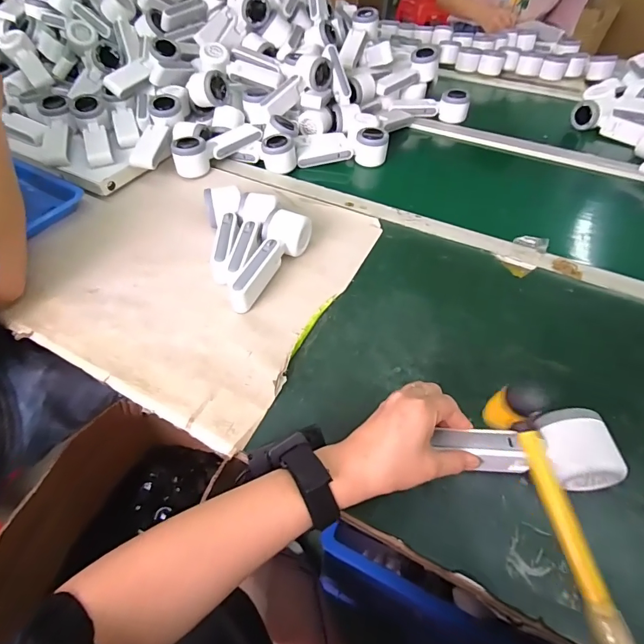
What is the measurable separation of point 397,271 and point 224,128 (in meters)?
0.445

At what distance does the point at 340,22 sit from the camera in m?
0.877

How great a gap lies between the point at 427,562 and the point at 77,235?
0.626 m

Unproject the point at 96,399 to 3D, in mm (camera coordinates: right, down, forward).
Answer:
(-384, 127, 679)

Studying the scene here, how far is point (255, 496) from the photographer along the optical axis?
0.307 meters

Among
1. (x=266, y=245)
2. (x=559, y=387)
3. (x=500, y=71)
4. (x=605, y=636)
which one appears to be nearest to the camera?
(x=605, y=636)

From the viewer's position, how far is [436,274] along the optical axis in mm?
564

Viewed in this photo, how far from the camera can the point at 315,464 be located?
1.051ft

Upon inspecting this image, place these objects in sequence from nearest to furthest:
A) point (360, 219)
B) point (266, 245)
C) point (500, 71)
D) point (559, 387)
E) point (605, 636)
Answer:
point (605, 636) → point (559, 387) → point (266, 245) → point (360, 219) → point (500, 71)

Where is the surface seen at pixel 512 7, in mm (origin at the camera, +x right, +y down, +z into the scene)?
(633, -1058, 1313)

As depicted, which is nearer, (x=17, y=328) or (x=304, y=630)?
(x=17, y=328)

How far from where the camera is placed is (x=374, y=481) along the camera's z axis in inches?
12.68

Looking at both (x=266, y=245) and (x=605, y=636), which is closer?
(x=605, y=636)

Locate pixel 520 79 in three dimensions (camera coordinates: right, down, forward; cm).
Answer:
(54.2, -67.3, 110.0)

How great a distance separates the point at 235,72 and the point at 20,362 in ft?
2.140

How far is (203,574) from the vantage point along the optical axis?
0.279 m

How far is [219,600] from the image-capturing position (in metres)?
0.291

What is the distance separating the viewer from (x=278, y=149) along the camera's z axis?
0.698 m

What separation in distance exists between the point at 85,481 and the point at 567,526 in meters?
0.840

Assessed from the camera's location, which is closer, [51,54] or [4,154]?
[4,154]

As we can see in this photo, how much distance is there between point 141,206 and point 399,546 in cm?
61.3

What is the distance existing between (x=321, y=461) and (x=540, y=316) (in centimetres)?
34.9

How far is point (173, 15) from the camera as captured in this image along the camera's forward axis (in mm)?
789
